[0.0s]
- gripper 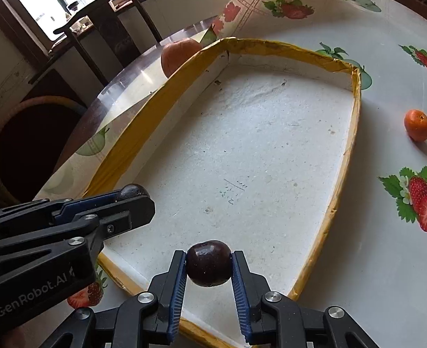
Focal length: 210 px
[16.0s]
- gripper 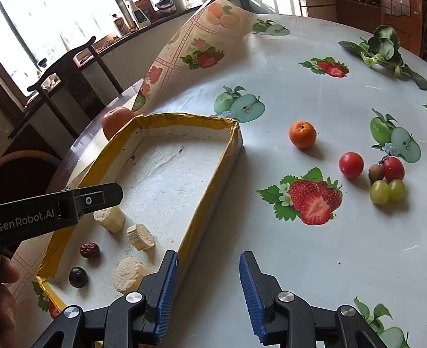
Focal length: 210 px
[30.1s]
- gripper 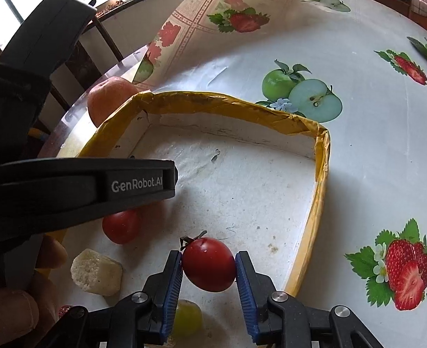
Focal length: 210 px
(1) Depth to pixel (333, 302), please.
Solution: Roughly 10.7 centimetres from the viewpoint.
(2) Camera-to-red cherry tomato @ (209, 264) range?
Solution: 10.3 centimetres, roughly.
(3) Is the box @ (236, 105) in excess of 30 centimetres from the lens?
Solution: no
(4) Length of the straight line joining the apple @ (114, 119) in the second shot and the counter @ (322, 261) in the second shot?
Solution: Straight line: 38.0 centimetres.
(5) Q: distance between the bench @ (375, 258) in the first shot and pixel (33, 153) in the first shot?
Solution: 143.6 centimetres or so.
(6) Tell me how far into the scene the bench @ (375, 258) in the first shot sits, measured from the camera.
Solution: Depth: 12.0 centimetres.
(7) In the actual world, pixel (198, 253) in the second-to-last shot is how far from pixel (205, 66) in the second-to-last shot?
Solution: That's roughly 37.7 centimetres.
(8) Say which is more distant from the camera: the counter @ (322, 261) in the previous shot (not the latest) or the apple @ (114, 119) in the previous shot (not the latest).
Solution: The apple lies farther out.
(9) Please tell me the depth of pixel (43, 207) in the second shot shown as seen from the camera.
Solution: Looks like 7.4 centimetres.
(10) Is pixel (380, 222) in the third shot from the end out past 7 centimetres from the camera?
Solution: yes
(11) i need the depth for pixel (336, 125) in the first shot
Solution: Roughly 18.7 centimetres.
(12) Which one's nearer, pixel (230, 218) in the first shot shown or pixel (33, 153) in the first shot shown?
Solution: Closer: pixel (230, 218) in the first shot shown
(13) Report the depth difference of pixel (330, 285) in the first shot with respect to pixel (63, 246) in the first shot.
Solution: Pixel (330, 285) in the first shot sits 6.1 centimetres further back.
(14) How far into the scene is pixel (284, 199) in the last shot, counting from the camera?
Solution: That's 15.3 centimetres.
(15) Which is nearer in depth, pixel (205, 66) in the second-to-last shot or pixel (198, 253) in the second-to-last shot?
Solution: Pixel (198, 253) in the second-to-last shot is in front.
